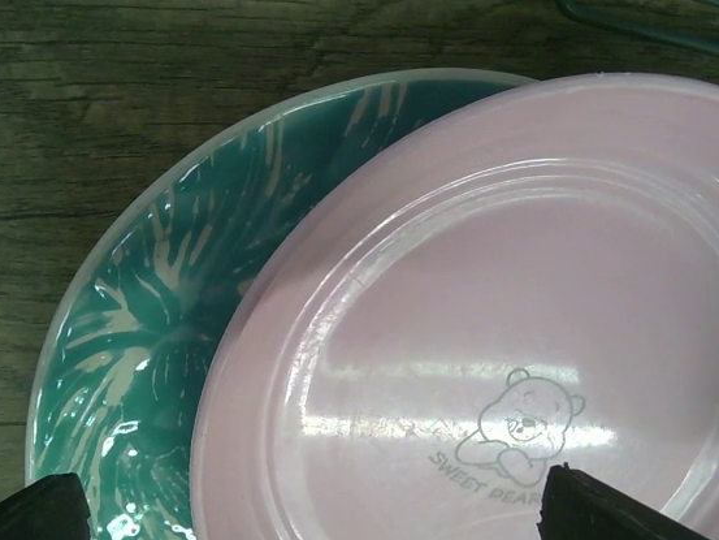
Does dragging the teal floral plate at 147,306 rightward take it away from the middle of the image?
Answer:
no
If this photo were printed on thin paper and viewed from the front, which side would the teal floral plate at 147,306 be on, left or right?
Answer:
left
